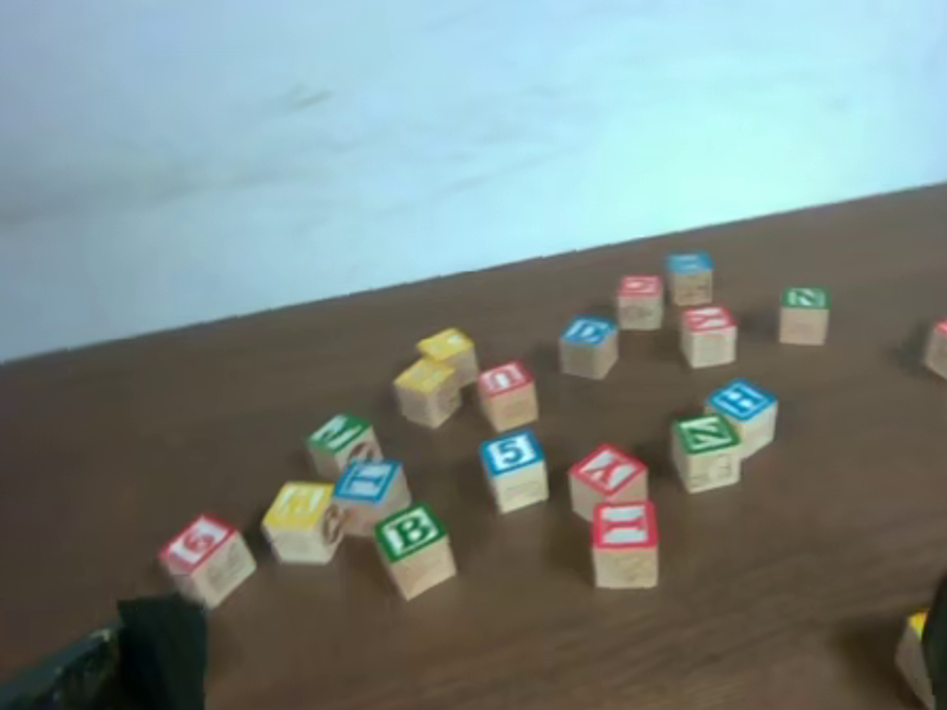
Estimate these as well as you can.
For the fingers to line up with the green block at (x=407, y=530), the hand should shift seven centimetres left.
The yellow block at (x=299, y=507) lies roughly thirty-one centimetres from the fingertips.
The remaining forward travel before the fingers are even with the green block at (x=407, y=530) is twenty-one centimetres.
